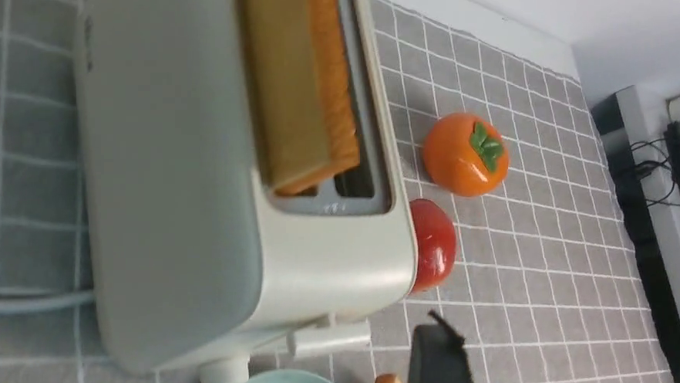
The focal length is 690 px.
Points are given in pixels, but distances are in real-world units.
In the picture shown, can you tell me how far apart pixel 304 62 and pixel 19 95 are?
8.45 inches

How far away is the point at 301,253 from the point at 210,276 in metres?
0.045

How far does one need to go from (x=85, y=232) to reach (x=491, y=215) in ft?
1.531

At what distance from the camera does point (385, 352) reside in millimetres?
592

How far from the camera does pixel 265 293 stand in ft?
1.041

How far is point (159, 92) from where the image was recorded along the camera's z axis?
0.365 m

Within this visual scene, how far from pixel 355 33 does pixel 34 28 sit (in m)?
0.214

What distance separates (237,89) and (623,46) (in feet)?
2.617

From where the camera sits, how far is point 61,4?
46.6 cm

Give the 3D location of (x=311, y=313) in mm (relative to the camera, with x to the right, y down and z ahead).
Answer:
(-15, 61, 349)

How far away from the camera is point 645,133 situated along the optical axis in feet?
3.589

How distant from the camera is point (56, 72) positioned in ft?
1.467

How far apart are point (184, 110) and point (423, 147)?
0.369 m

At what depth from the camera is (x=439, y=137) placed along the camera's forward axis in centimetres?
66.4

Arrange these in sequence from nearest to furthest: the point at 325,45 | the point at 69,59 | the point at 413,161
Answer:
the point at 325,45, the point at 69,59, the point at 413,161

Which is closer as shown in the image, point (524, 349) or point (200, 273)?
point (200, 273)

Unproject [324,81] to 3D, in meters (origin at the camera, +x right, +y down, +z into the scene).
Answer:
(-0.007, -0.048, 0.303)

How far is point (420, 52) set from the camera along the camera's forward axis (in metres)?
0.756

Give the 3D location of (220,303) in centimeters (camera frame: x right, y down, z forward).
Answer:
(-5.5, 5.1, 31.5)

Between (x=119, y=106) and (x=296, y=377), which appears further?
(x=296, y=377)

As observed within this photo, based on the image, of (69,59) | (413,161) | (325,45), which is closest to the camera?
(325,45)

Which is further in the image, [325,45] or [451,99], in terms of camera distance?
[451,99]

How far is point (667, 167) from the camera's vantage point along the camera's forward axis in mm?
1064
